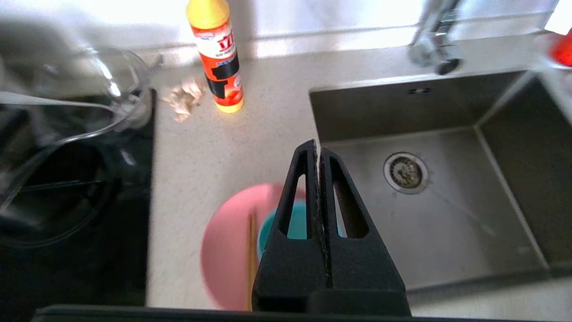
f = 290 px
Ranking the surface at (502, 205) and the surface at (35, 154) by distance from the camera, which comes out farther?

That would be the surface at (502, 205).

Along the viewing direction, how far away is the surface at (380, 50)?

Roughly 63.3 centimetres.

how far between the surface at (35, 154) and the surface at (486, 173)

~93.2 centimetres

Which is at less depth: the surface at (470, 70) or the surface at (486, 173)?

I'd say the surface at (470, 70).

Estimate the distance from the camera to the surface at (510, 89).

I'd estimate 68.5 centimetres.

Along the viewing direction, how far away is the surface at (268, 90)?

The surface at (268, 90) sits about 57.1 centimetres away.

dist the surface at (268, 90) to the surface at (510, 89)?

It's about 57.6 centimetres.

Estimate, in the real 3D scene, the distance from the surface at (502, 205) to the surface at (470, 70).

Roughly 34.1 centimetres in a straight line.

